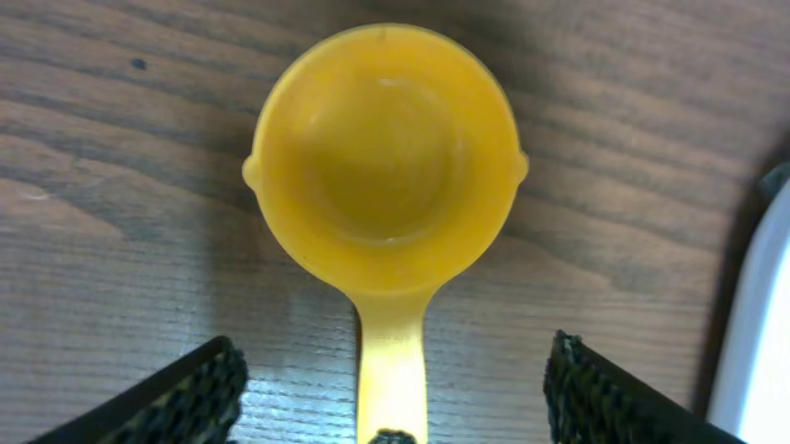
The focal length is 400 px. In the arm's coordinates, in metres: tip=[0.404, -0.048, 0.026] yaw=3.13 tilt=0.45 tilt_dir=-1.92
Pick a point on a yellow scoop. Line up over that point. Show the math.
Yellow scoop: at (385, 165)
Going straight down, the gripper lands at: (379, 327)
Offset right in the picture ~ 0.001 m
Offset up in the picture ~ 0.050 m
Picture right, in the arm's axes = (cos(yaw), sin(yaw)) = (cos(3.13), sin(3.13)) = (-1.000, 0.012)
Picture up, in the arm's axes = (-sin(yaw), cos(yaw)) = (-0.012, -1.000)
Move = offset right * picture right + offset up * picture up = 0.001 * (-1.000, 0.012) + 0.050 * (-0.012, -1.000) = (-0.002, -0.050) m
Goal = tip + move = (0.404, -0.048) + (-0.002, -0.050) = (0.402, -0.098) m
Length of the move = sqrt((-0.002)**2 + (-0.050)**2) = 0.050 m
Lined up before the move (within 0.02 m)? 0.050 >= 0.02, so no
